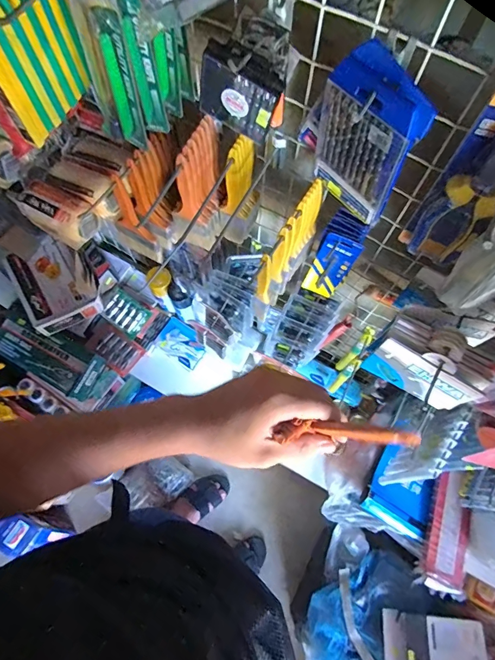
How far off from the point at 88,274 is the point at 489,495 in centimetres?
98.4

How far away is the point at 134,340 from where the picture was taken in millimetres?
1119

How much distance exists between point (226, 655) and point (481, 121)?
21.42 inches

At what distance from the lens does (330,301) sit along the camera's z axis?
2.426ft

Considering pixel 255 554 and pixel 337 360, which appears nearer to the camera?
pixel 337 360

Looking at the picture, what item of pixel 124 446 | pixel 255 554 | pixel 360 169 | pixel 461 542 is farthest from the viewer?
pixel 255 554

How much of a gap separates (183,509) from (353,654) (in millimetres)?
619

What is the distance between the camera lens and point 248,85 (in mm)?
381

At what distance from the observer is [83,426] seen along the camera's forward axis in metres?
0.352

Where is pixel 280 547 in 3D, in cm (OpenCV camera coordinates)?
(11.1, 72.3, 131.4)

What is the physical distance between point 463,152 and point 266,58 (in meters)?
0.203

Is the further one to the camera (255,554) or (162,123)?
(255,554)

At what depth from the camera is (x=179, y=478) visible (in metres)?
1.339

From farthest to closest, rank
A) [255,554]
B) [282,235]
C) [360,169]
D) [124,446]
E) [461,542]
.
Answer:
[255,554]
[461,542]
[282,235]
[360,169]
[124,446]

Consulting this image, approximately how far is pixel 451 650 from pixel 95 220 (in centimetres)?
123.9

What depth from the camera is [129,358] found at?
1089 millimetres

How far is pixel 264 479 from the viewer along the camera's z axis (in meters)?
1.376

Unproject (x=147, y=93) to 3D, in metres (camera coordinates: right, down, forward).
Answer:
(-0.111, -0.265, 0.441)

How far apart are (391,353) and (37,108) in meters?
0.528

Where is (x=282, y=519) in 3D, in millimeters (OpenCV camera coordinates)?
(119, 645, 1341)

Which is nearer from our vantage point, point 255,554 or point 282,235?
point 282,235

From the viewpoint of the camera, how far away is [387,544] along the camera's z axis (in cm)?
109.7

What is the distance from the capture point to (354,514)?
1.042 metres
